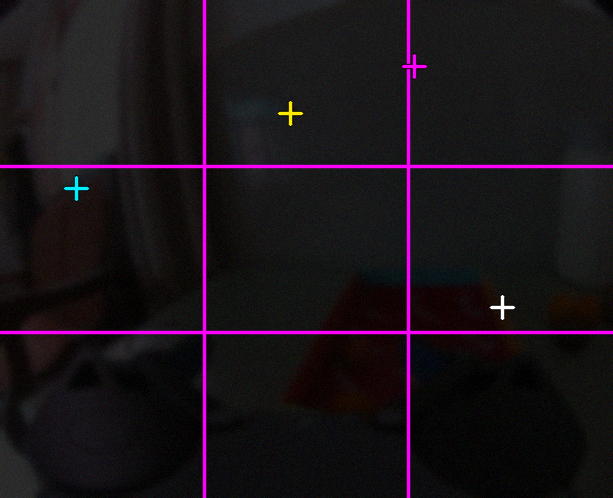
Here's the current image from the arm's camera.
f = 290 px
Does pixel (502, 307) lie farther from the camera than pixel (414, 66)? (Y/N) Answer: N
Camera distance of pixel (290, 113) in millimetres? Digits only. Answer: 532
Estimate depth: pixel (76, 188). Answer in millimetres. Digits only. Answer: 854
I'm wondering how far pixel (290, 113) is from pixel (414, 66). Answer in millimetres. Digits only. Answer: 268
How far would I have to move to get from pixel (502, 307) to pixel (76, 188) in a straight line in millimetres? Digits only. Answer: 1332
